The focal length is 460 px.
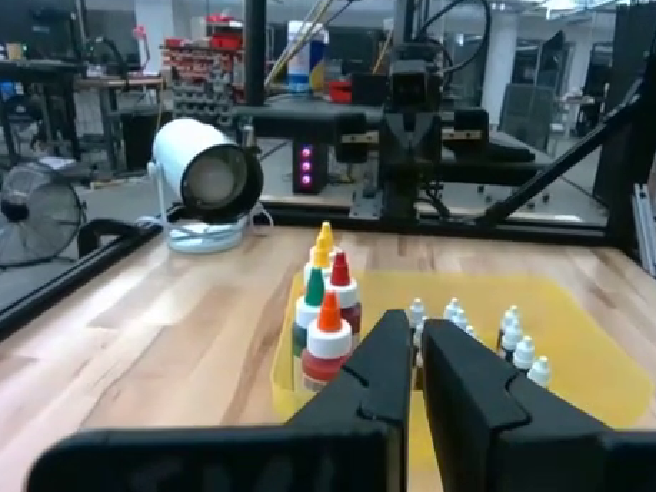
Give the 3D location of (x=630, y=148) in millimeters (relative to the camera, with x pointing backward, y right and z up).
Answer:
(-610, 428, 139)

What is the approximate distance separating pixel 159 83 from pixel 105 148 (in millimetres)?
551

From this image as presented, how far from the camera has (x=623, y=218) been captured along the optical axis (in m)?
0.636

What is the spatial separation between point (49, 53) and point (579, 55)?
131.77 inches

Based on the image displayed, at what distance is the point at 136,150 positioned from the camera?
3145 mm

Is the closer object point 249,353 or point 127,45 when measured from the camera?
point 249,353

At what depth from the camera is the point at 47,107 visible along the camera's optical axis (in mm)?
3020

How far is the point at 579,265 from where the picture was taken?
1.773 feet

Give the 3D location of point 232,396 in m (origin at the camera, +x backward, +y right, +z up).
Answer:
(-0.322, -0.064, -0.103)

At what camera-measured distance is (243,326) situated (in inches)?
15.69

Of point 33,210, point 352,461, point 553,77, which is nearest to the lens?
point 352,461

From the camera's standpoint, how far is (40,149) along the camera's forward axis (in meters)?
3.102

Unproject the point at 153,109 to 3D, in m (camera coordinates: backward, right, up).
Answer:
(-3.144, -1.119, 0.886)

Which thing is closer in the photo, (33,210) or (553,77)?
(33,210)

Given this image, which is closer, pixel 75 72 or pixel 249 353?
pixel 249 353

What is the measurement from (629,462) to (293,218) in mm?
602

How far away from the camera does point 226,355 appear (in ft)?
1.193

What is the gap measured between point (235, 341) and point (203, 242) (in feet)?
0.684

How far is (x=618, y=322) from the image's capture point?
421 millimetres

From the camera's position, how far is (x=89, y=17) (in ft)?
10.957

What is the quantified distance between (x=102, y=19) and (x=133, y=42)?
0.227m

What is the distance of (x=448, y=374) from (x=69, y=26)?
12.486 feet

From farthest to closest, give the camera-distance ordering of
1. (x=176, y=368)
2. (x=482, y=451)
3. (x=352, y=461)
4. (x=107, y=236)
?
(x=107, y=236) → (x=176, y=368) → (x=482, y=451) → (x=352, y=461)
